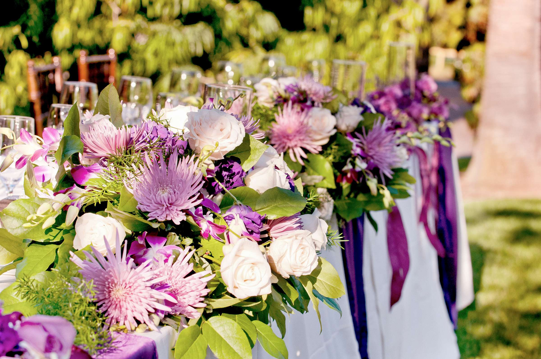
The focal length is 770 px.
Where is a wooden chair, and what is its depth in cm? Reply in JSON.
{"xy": [43, 89], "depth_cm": 226.9}
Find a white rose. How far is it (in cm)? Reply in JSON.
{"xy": [214, 132], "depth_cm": 106.4}
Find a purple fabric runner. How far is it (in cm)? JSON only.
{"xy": [448, 226], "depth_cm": 218.7}
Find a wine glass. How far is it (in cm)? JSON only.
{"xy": [135, 99], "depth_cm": 179.2}
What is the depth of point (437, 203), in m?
2.143
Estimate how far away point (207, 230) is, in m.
1.045
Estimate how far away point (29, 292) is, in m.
0.963
